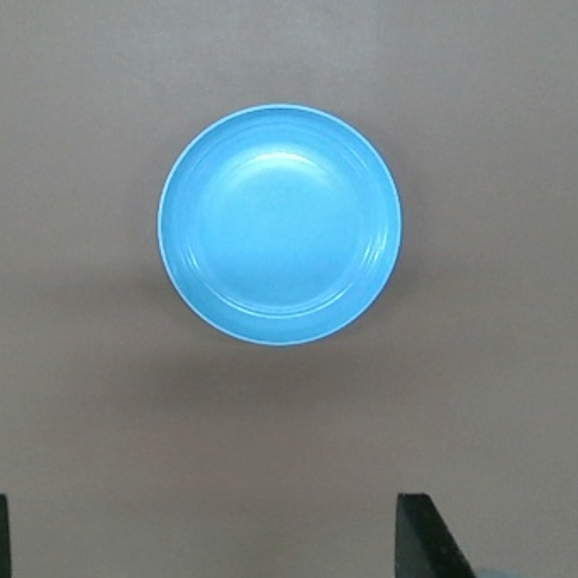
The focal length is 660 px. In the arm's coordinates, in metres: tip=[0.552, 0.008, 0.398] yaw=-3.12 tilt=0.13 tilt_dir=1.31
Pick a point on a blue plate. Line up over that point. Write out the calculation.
Blue plate: pixel (280, 226)
Going straight down, the gripper lands at: (250, 234)
Gap right in the image ≈ 0.026 m
Gap up in the image ≈ 0.006 m
Image right, in the arm's axes = (cos(yaw), sin(yaw)) = (cos(-3.12), sin(-3.12)) = (-1.000, -0.022)
Image up, in the arm's axes = (-sin(yaw), cos(yaw)) = (0.022, -1.000)
Move = gap right × image right + gap up × image up = 0.026 × (-1.000, -0.022) + 0.006 × (0.022, -1.000) = (-0.026, -0.007) m
Goal = tip + move = (0.552, 0.008) + (-0.026, -0.007) = (0.526, 0.001) m
Length of the move = √((-0.026)² + (-0.007)²) = 0.027 m
Lined up before the move (within 0.02 m)? 0.027 ≥ 0.02, so no
